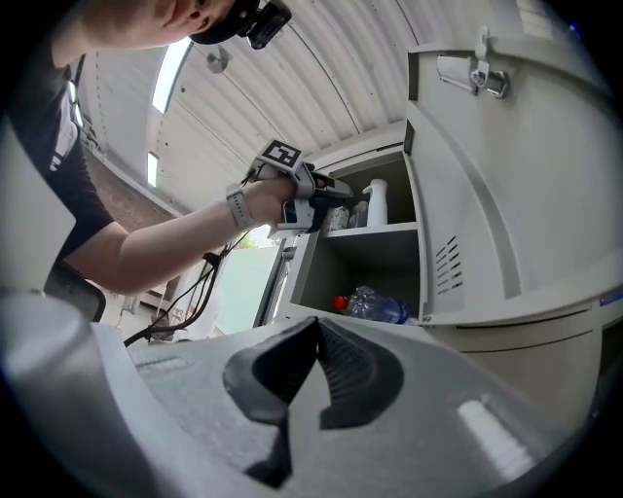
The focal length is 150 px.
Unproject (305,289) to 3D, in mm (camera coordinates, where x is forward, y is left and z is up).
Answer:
(335, 20, -101)

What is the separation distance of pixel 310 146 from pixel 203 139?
1.472 m

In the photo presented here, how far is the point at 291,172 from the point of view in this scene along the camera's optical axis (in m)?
0.205

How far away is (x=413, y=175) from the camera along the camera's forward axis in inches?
10.80

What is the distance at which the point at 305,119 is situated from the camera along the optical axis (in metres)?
1.162

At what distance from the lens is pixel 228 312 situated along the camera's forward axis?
170.7cm

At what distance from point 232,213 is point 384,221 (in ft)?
1.103

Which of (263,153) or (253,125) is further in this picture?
(253,125)

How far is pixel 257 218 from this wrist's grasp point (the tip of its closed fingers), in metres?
0.150

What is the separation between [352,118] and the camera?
3.461 ft

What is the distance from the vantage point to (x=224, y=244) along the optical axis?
18.3 cm

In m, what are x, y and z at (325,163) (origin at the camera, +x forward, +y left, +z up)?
(1.361, -0.118, 0.826)

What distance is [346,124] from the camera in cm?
112.5

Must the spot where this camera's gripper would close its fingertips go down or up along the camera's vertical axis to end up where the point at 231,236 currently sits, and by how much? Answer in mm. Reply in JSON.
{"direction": "up", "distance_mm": 66}

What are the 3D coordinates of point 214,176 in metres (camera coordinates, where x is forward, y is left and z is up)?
(2.075, 1.671, 1.177)

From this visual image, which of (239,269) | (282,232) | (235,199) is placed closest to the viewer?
(235,199)

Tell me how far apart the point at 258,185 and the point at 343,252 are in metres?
0.351

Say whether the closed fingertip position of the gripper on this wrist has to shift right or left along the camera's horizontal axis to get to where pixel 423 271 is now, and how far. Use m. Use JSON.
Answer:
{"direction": "right", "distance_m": 0.170}

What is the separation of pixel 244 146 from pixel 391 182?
1.867 meters

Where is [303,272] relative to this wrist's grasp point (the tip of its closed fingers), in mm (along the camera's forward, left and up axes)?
(230, 18, -9)

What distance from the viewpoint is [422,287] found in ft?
0.589

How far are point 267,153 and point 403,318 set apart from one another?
17.17 inches

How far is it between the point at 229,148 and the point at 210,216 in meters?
2.108

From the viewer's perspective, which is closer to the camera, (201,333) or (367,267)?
(367,267)

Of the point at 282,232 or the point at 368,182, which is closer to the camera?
the point at 282,232

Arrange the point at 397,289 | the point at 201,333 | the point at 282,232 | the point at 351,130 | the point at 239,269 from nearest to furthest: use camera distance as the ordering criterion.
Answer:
the point at 282,232 → the point at 397,289 → the point at 201,333 → the point at 351,130 → the point at 239,269

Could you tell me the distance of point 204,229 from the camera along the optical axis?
160 millimetres
